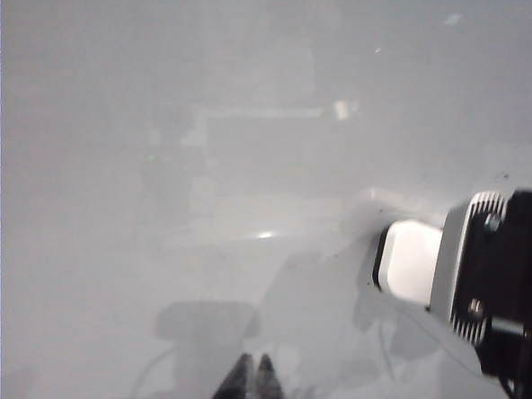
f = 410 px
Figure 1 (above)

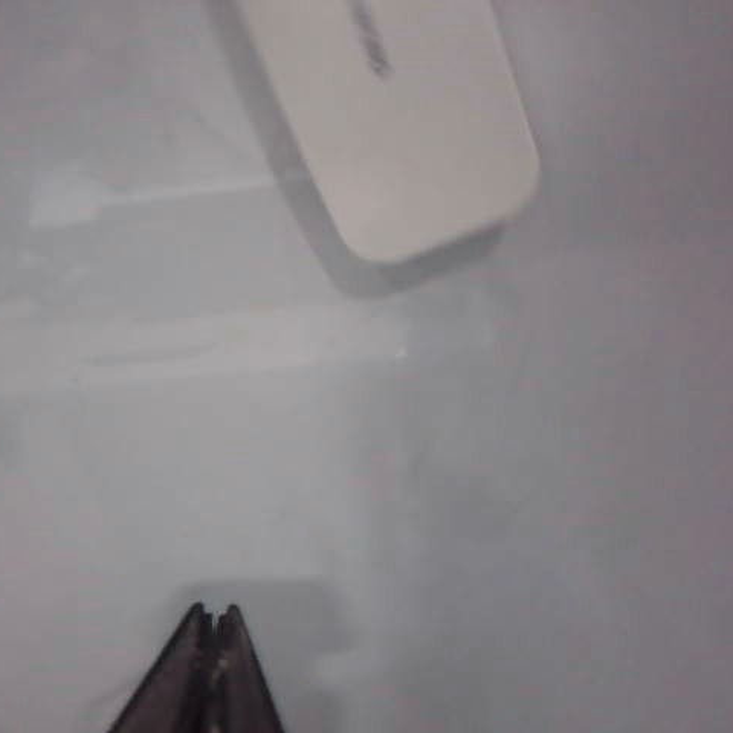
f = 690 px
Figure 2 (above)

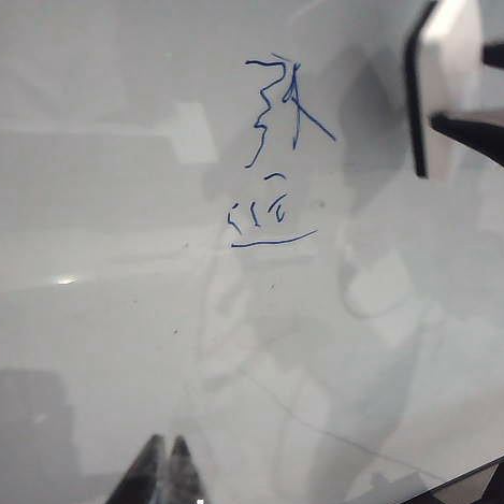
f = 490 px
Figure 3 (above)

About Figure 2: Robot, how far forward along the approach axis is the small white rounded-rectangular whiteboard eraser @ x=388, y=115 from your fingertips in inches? 6.0 inches
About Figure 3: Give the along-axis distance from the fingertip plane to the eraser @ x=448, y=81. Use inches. 10.3 inches
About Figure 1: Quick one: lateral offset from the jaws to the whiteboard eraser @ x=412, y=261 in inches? 4.6 inches right
